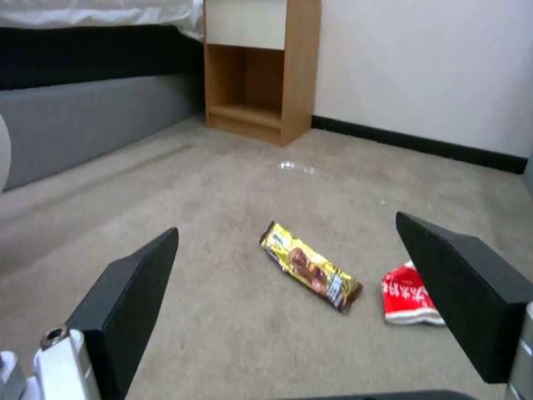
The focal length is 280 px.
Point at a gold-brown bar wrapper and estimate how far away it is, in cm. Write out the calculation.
Pixel: (310, 265)
Endpoints: (262, 234), (354, 299)
Apparent span = sqrt((354 - 262)^2 + (299 - 234)^2) = 113 px
Real span ≈ 20.4 cm
Depth = focal length * real span / apparent span = 280 * 20.4 / 113 = 50.5 cm
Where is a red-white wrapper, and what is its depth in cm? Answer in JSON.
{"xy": [408, 295], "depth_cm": 45.7}
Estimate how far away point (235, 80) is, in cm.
135.7
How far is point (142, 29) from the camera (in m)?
0.960
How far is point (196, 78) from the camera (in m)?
1.364
